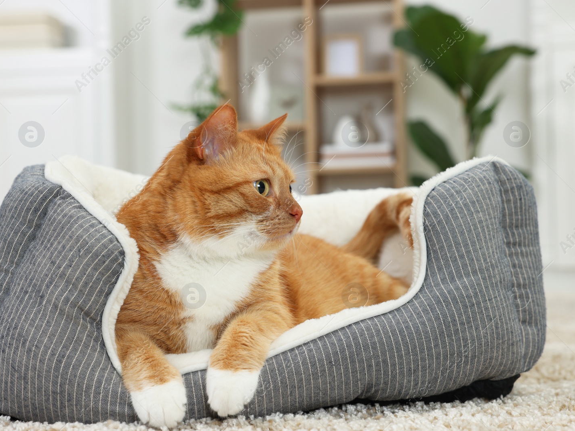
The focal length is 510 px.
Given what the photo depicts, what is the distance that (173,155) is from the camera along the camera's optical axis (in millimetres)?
1002

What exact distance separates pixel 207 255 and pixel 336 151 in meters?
2.22

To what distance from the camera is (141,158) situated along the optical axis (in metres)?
3.66

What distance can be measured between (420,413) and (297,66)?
290 centimetres

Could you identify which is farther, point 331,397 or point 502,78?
point 502,78

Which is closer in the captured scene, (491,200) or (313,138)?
(491,200)

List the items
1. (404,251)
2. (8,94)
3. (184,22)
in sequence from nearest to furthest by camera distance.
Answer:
1. (404,251)
2. (8,94)
3. (184,22)

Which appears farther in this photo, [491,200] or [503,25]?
[503,25]

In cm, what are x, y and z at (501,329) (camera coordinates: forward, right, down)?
(101, 42, 22)

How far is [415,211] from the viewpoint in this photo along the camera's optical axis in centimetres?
105

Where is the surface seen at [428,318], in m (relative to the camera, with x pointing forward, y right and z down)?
(0.96, 0.27, 0.20)

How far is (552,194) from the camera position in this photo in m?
3.15

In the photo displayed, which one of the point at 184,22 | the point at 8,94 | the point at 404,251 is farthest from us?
the point at 184,22

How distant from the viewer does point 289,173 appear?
3.56 ft

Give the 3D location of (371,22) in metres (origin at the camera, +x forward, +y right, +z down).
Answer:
(3.41, 0.56, -1.30)

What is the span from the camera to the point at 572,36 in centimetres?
307

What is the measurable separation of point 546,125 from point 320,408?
2811 millimetres

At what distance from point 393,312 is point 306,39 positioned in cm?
250

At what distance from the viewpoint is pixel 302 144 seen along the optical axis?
3.33 metres

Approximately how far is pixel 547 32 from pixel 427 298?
2790mm

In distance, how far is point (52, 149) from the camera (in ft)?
9.81

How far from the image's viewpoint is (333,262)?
1.27 meters

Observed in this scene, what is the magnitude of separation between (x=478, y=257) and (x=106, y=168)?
967 millimetres
